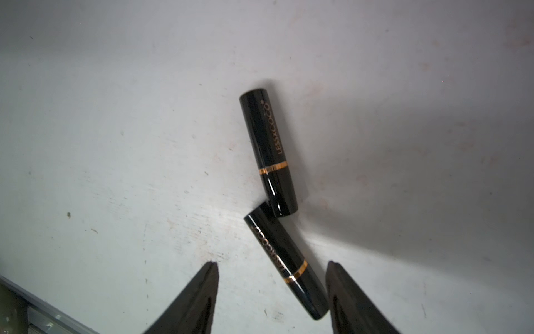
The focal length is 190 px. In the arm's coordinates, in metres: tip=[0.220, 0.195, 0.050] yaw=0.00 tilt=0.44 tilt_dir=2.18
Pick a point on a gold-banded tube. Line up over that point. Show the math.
Gold-banded tube: pixel (292, 279)
Spot straight below the gripper: (282, 241)
Offset right in the picture ≈ 0.008 m
Offset up in the picture ≈ -0.022 m
Picture right, in the arm's axes = (cos(yaw), sin(yaw)) = (cos(0.00), sin(0.00)) = (1.000, 0.000)
Picture up, in the arm's axes = (-sin(yaw), cos(yaw)) = (0.000, 1.000)
Move = offset right × picture right + offset up × picture up = 0.008 × (1.000, 0.000) + (-0.022) × (0.000, 1.000) = (0.008, -0.022) m
Target = tip + move = (0.220, 0.195) + (0.008, -0.022) = (0.228, 0.173) m
Length of the move = √(0.008² + (-0.022)²) = 0.023 m
Lined up before the move (within 0.02 m)? 0.023 ≥ 0.02, so no
